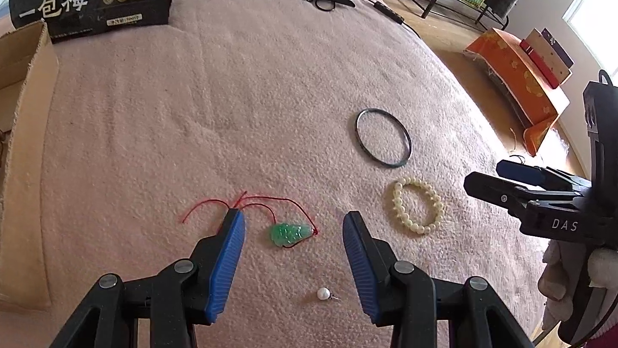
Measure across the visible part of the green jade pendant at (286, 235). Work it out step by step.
True span ≈ 3.0 cm
Opposite edges: (269, 234), (311, 237)
Span in the image = √((311 − 269)² + (237 − 234)²) = 42 px
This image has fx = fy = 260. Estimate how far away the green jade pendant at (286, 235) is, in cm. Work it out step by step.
Depth = focal length × true span ÷ span in the image = 260 × 3.0 ÷ 42 = 18.6 cm
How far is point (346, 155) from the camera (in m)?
0.233
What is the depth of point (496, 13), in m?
1.618
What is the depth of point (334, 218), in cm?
19.7
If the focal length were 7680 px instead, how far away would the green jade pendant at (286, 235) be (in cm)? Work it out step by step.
Depth = focal length × true span ÷ span in the image = 7680 × 3.0 ÷ 42 = 548.6 cm
